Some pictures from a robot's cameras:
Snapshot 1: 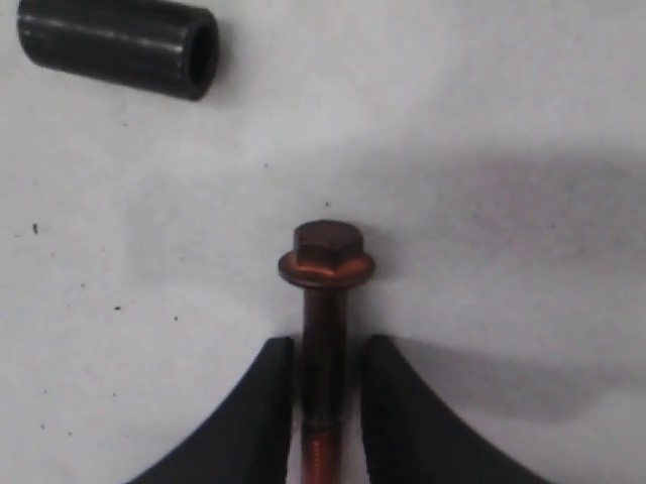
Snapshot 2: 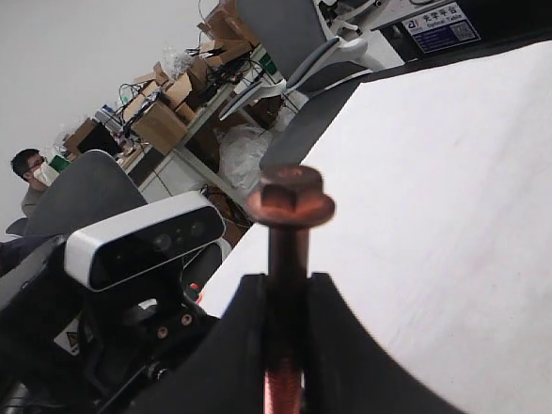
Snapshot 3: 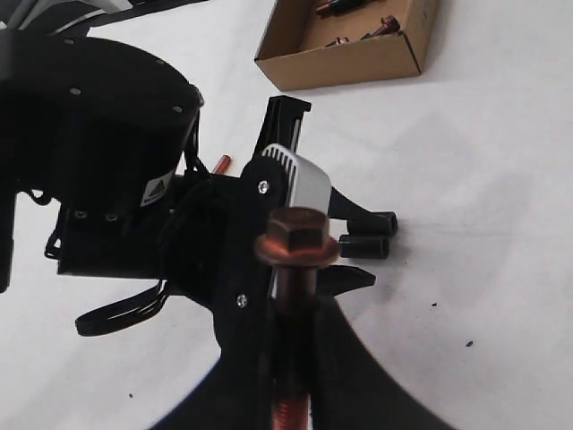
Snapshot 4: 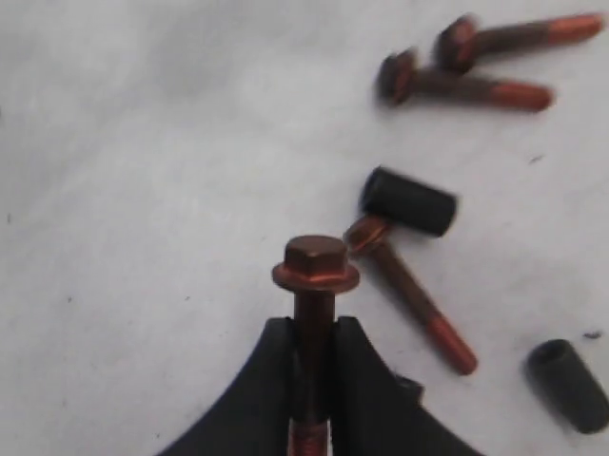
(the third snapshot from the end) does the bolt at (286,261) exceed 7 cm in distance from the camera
Yes.
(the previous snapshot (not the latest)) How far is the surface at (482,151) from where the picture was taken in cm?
31.2 cm.
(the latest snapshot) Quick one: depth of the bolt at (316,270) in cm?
8.9 cm.
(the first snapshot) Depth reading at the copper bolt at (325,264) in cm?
9.1 cm.
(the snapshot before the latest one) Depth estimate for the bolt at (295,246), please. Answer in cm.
9.2 cm.
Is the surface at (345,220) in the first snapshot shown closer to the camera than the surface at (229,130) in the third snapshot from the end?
Yes.
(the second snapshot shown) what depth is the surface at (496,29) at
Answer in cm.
58.7 cm.
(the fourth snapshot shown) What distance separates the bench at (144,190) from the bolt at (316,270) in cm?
11.5 cm.
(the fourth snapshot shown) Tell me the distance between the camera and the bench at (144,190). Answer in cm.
18.2 cm.
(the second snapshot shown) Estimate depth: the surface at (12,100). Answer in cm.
310.3 cm.
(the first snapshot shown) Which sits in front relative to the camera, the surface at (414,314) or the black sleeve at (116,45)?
The black sleeve at (116,45).
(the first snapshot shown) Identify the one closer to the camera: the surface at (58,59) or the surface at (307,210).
The surface at (58,59).
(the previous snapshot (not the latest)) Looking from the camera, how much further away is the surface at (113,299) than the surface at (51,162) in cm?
26.3 cm.
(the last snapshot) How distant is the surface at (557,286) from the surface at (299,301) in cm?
15.7 cm.
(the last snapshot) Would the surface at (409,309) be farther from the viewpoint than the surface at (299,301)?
Yes.
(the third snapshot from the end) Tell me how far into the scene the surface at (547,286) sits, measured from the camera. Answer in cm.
30.4 cm.
